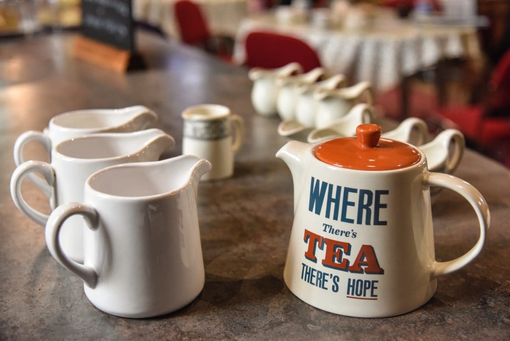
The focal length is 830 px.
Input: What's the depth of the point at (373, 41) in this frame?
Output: 2.95 m
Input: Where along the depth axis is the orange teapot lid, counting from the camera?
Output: 0.90 m
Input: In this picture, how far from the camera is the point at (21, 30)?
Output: 2.56 m
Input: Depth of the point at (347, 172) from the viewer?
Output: 0.87 m
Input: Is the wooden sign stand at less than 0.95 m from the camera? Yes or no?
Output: no
